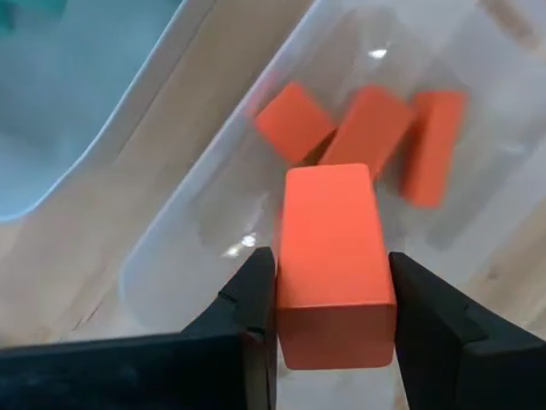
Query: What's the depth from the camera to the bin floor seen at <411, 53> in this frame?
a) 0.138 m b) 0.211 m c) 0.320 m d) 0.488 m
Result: b) 0.211 m
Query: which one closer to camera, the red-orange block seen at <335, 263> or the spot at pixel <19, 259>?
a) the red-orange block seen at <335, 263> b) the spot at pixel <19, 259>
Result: a) the red-orange block seen at <335, 263>
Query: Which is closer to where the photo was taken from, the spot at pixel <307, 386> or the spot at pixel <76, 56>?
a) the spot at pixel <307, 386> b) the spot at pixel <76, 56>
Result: b) the spot at pixel <76, 56>
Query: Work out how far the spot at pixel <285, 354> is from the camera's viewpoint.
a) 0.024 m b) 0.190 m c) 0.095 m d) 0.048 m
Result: c) 0.095 m
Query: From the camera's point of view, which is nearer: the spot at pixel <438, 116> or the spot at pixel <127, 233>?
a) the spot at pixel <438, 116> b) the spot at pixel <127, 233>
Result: a) the spot at pixel <438, 116>
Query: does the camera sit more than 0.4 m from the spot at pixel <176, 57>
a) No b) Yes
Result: a) No
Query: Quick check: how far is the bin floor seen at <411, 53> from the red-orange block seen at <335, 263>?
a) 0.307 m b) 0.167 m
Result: b) 0.167 m
